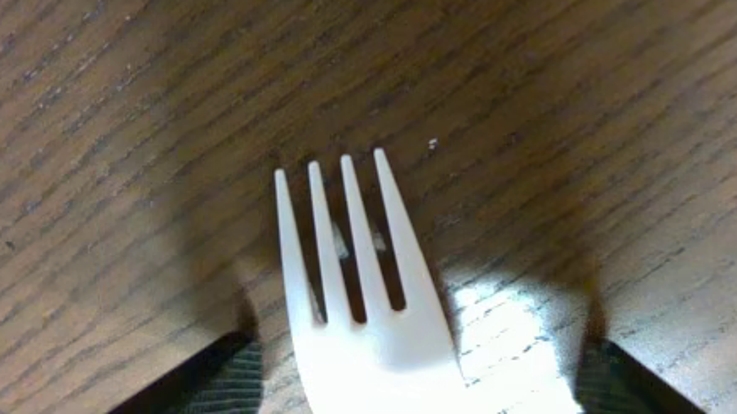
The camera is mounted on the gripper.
The single white plastic fork at (364,318) and point (141,61): distance? It may not be in the frame, in which case answer N/A.
51 millimetres
